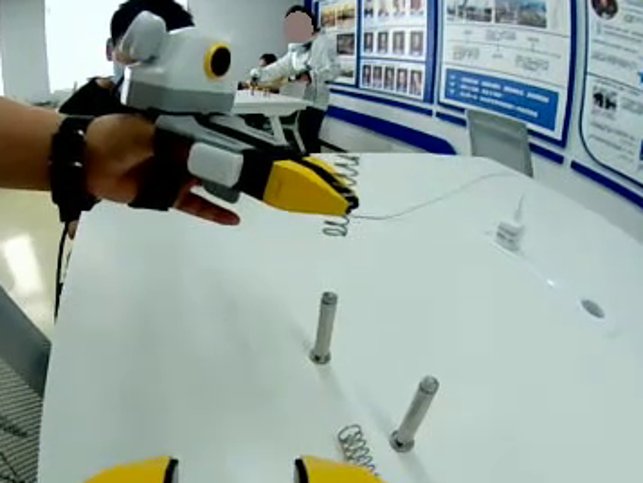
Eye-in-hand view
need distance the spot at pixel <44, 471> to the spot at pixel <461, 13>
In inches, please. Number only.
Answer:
122.0
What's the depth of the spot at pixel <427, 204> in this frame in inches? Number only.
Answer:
25.6
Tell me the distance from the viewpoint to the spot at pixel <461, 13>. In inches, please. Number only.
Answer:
91.1
